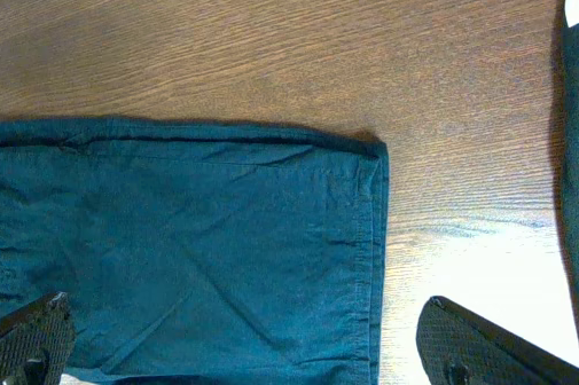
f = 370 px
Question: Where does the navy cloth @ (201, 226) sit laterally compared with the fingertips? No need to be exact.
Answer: 44 millimetres to the left

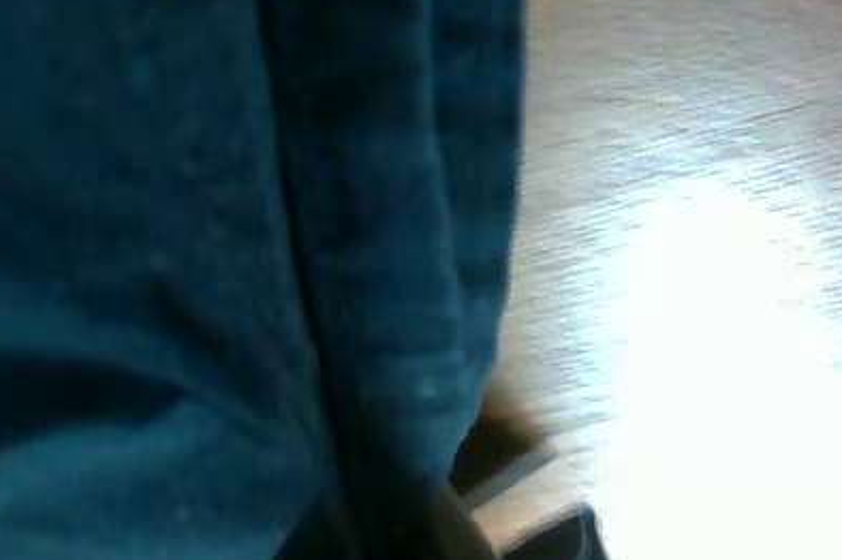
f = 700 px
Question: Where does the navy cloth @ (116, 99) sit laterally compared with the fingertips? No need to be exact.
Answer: 59 millimetres to the left

